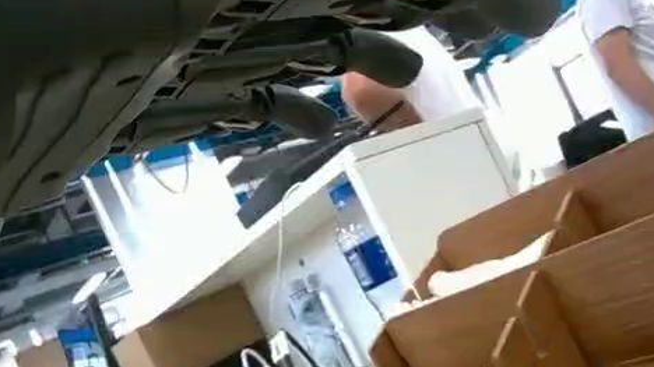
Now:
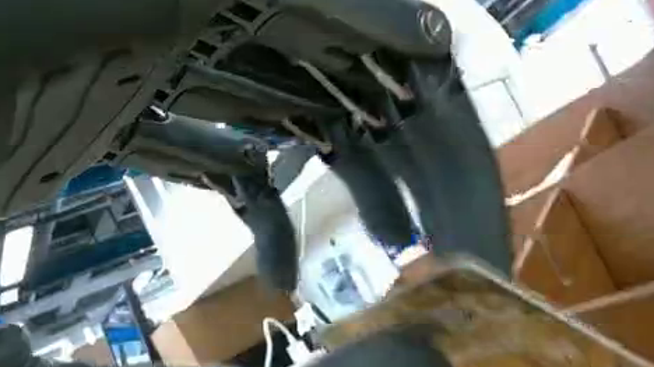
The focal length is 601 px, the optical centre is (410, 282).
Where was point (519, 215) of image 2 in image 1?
[500, 287]
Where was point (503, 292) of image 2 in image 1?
out of view
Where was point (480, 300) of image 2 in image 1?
out of view
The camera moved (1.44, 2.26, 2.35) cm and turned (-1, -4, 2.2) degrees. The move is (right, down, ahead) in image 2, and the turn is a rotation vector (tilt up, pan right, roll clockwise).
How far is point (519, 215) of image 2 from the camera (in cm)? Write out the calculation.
Match in image 1: (500, 287)
Lens distortion: small
With the camera's turn undone = (500, 287) rotated by (1, 4, -2.2) degrees = (543, 272)
Shift in y = 272 - 215 = 57 px
Pixels from centre = 272 - 282 = -10 px
Depth = (focal length * move down - pixels from centre * move ahead) / shift = (601 * 2.26 - (-10) * 2.35) / 57 = (1358.26 - (-23.5)) / 57 = 1381.76 / 57 = 24.2 cm
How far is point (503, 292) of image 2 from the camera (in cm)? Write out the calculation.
Match in image 1: out of view, so can't triangulate
Depth by eye ≈ 8.9 cm
